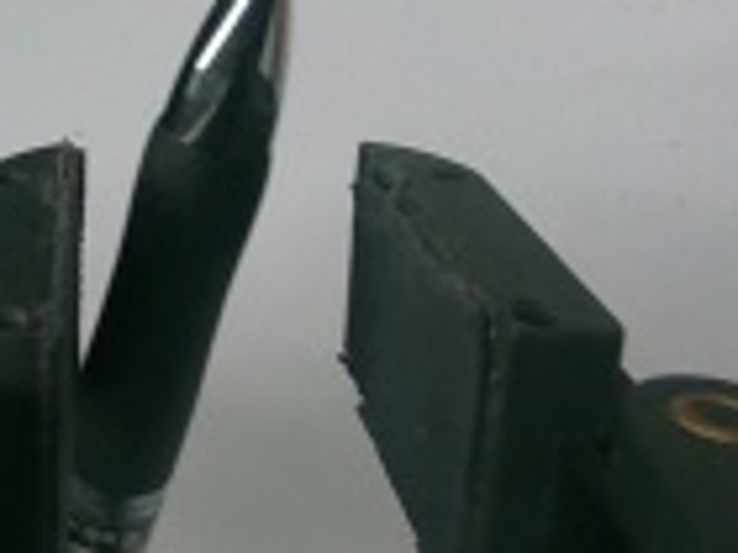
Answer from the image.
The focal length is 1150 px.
Input: depth from camera for point (313, 18)
Output: 283 mm
Input: Distance between point (313, 18) and point (129, 487) please
Output: 191 mm
Input: What's the distance from my viewpoint to point (123, 445)?
Output: 110 mm
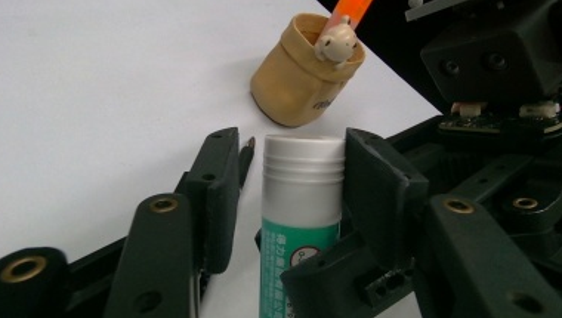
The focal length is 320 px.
Input: depth from camera for point (191, 114)
Output: 252 mm
Input: Distance between point (232, 42) and point (300, 175) please
Output: 292 mm
Input: What's the distance from my viewpoint to point (460, 30)?
Output: 140 mm
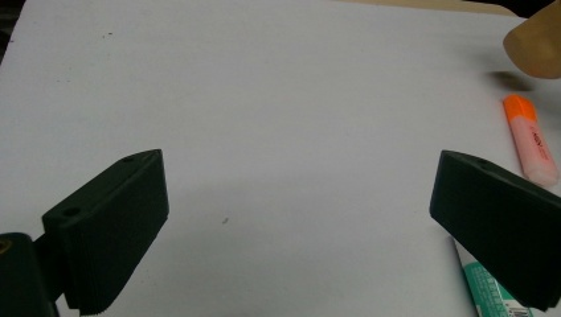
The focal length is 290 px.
Input: depth from camera for point (473, 264)
Output: 175 mm
Input: Distance between point (379, 120) and point (318, 233) please
Output: 128 mm
Input: What's the distance from my viewpoint to point (353, 143)?
Output: 230 mm
